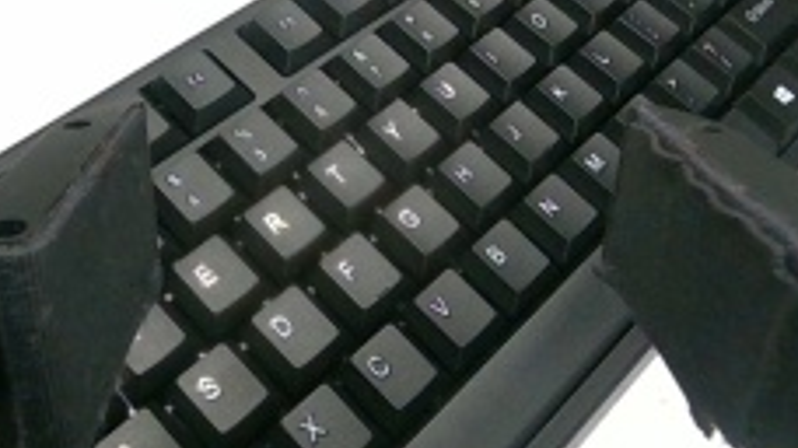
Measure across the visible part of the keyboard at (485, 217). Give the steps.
Actual size ≈ 12.6 cm
Edge pixels: (240, 13), (646, 351)
Size in pixels = √((646 − 240)² + (351 − 13)²) = 528 px
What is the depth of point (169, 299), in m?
0.156
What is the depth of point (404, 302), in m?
0.164
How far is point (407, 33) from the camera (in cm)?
19.3
